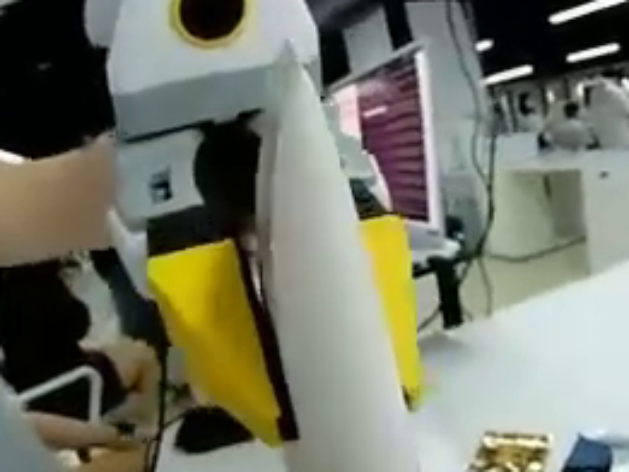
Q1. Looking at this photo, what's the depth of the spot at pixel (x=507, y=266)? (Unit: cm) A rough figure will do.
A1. Roughly 365 cm.

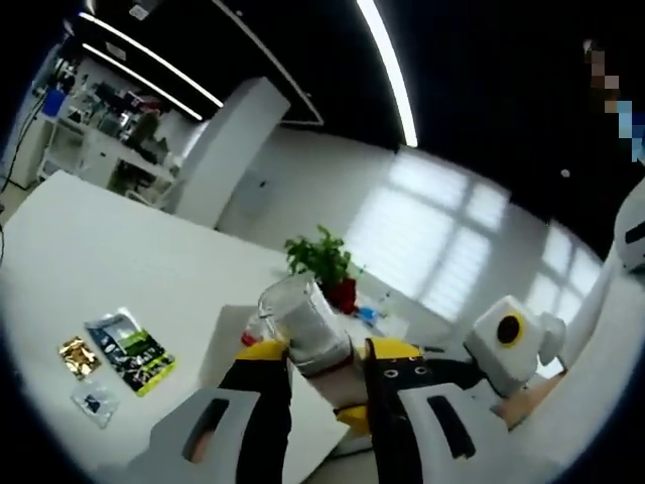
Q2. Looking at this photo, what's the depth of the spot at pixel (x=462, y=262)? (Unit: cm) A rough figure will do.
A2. Roughly 210 cm.

